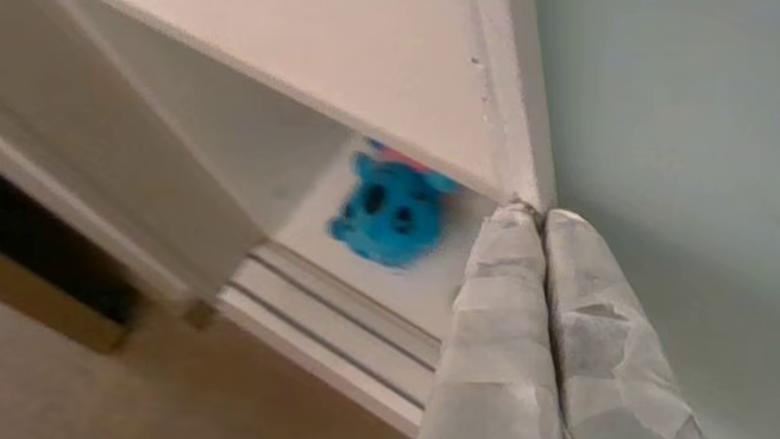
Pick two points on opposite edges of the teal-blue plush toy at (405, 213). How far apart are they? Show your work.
True size: about 11.7 cm
Endpoints: (350, 193), (442, 227)
Size in the image = sqrt((442 - 350)^2 + (227 - 193)^2) = 98 px
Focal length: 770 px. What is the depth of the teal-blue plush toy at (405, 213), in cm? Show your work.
Distance = focal length * true size / size in the image = 770 * 11.7 / 98 = 91.9 cm
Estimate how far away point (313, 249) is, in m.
0.97
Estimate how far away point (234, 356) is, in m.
1.02
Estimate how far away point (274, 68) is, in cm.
45.0
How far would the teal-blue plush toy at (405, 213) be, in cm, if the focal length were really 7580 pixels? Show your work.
Distance = focal length * true size / size in the image = 7580 * 11.7 / 98 = 905.0 cm
